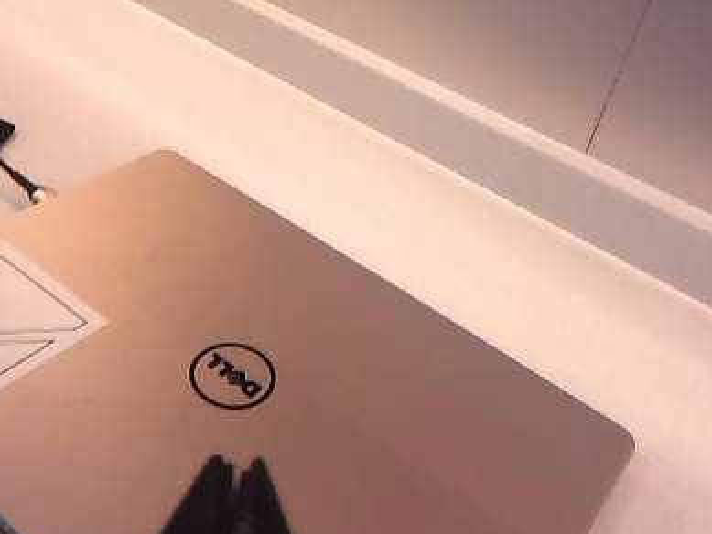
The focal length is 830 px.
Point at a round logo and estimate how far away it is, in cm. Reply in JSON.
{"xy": [231, 375], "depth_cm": 38.5}
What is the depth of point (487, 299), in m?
0.499
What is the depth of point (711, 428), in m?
0.443
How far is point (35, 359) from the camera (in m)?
0.373
